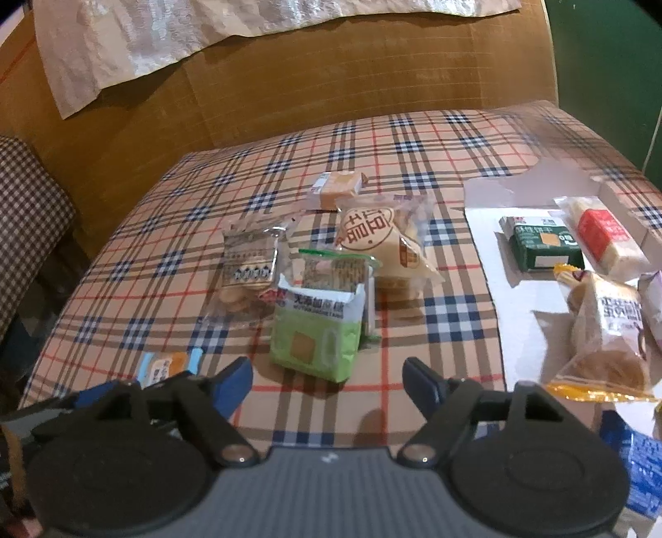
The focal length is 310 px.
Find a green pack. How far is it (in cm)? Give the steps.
Location: (315, 333)
Opposite edges: (273, 322), (360, 334)
Size in the image = sqrt((360 - 273)^2 + (334 - 322)^2) = 88 px
True size ≈ 5.7 cm
Depth = focal length * true size / size in the image = 310 * 5.7 / 88 = 20.1 cm
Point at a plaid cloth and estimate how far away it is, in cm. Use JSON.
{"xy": [139, 299], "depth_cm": 30.6}
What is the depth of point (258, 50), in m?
0.55
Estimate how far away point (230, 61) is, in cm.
56.6
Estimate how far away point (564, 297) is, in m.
0.17
